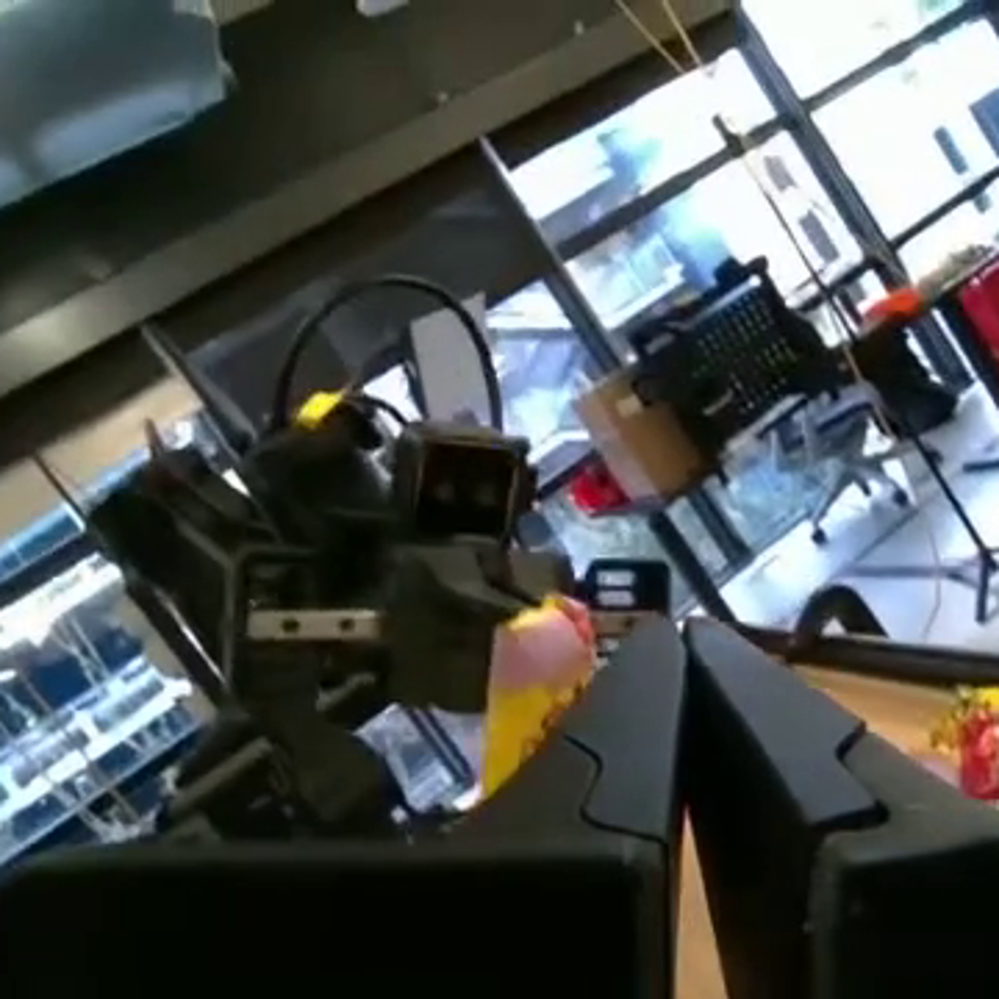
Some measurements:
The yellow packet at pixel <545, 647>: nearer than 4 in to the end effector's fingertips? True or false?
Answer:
false
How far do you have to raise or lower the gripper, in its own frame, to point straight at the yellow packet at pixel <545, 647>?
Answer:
down by 3.0 in
